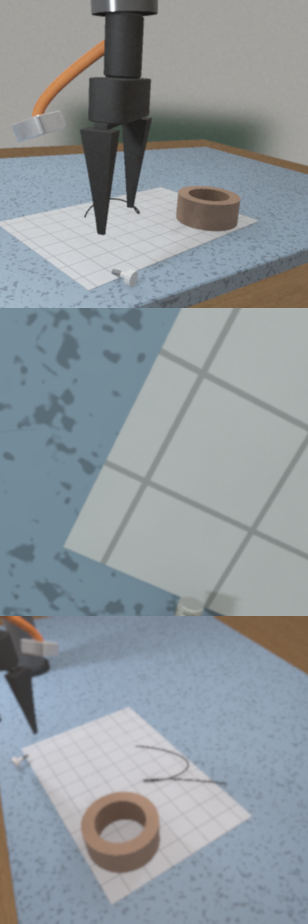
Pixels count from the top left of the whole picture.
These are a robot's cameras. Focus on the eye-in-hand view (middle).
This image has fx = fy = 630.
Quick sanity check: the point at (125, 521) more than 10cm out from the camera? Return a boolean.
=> true
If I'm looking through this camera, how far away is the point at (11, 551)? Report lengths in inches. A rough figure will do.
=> 8in.
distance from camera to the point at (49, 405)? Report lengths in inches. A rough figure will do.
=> Depth: 7in.
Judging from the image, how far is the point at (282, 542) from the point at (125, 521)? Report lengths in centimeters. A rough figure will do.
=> Best guess: 5cm.
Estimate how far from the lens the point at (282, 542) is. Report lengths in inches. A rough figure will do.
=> Its depth is about 7in.
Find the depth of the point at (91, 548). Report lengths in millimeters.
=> I'd estimate 190mm.
